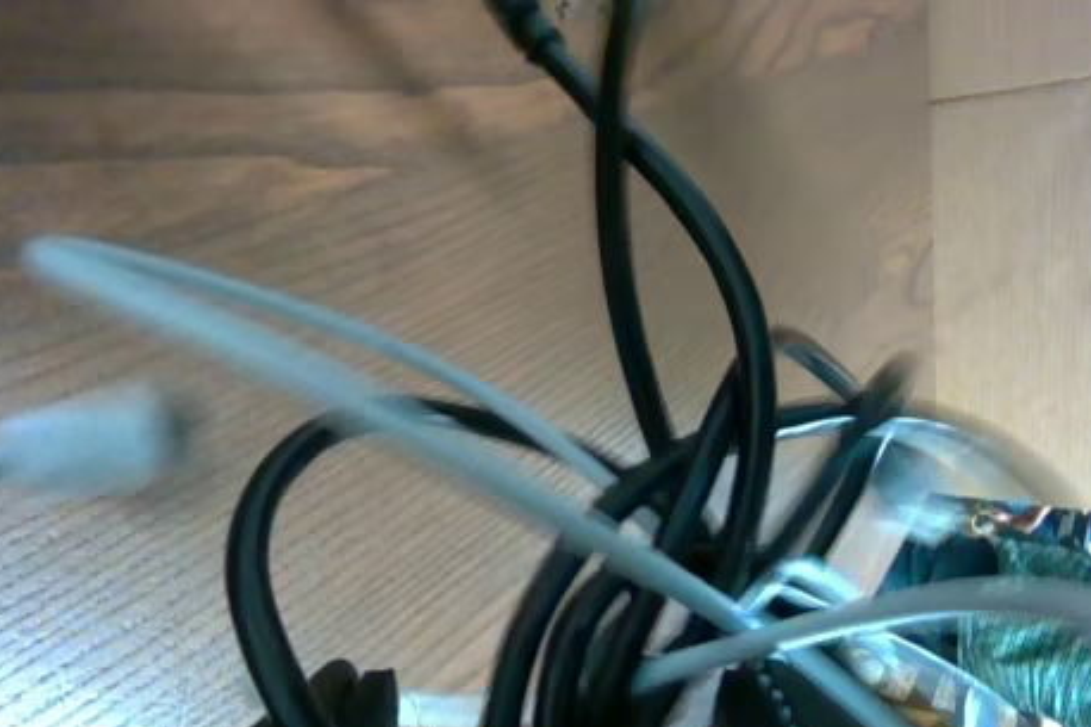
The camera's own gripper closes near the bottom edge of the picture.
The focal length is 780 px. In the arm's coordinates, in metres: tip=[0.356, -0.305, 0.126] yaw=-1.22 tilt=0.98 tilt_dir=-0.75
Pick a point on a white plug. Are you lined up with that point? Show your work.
White plug: at (82, 449)
Going straight down, the gripper lands at: (87, 548)
Offset right in the image ≈ 0.000 m
Offset up in the image ≈ 0.022 m
Image right, in the arm's axes = (cos(yaw), sin(yaw)) = (cos(-1.22), sin(-1.22)) = (0.344, -0.939)
Image up, in the arm's axes = (-sin(yaw), cos(yaw)) = (0.939, 0.344)
Move = offset right * image right + offset up * image up = 0.000 * (0.344, -0.939) + 0.022 * (0.939, 0.344) = (0.021, 0.008) m
Goal = tip + move = (0.356, -0.305) + (0.021, 0.008) = (0.377, -0.297) m
Distance to move = sqrt(0.021^2 + 0.008^2) = 0.022 m
Lined up (within 0.02 m)? 0.022 >= 0.02, so no
